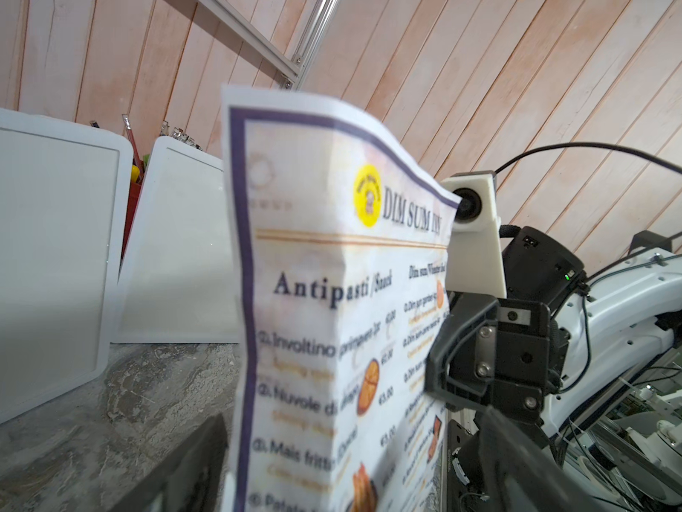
By how much does the camera's distance to pixel (192, 357) exceed its distance to pixel (195, 406)? Round it.
approx. 5cm

how far is it pixel (400, 176) to pixel (522, 91)
Round it.
approx. 73cm

Where along the depth axis is pixel (260, 203), counting from the camera? Round it.
approx. 6cm

Does the gap between the lens and pixel (616, 370) exceed 70cm? Yes or no?
no

How far is pixel (522, 91) from me, looking through this camera? Round it.
approx. 62cm

Judging from the image, how far is pixel (192, 357) from pixel (195, 406)? Round it.
approx. 6cm

Please tell me the depth of pixel (192, 51) as seen from the camera. Round it.
approx. 56cm

Could you estimate how far pixel (400, 176) is from the camera? Round it.
approx. 8cm

